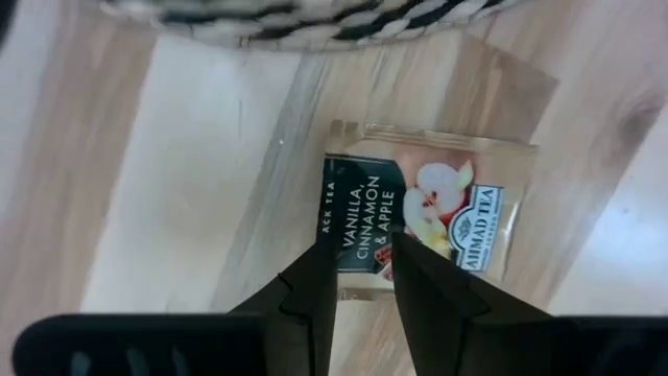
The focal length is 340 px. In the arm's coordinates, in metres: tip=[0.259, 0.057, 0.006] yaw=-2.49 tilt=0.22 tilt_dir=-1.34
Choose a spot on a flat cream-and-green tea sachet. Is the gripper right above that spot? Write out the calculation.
Flat cream-and-green tea sachet: pixel (427, 213)
Going straight down, the gripper lands at: (360, 237)
Offset right in the image ≈ 0.025 m
Offset up in the image ≈ 0.008 m
Image right, in the arm's axes = (cos(yaw), sin(yaw)) = (cos(-2.49), sin(-2.49)) = (-0.795, -0.606)
Image up, in the arm's axes = (-sin(yaw), cos(yaw)) = (0.606, -0.795)
Move = offset right × image right + offset up × image up = 0.025 × (-0.795, -0.606) + 0.008 × (0.606, -0.795) = (-0.015, -0.022) m
New position = tip + move = (0.259, 0.057) + (-0.015, -0.022) = (0.244, 0.035) m
Distance to move = √((-0.015)² + (-0.022)²) = 0.027 m
Lined up (within 0.02 m)? 0.027 ≥ 0.02, so no
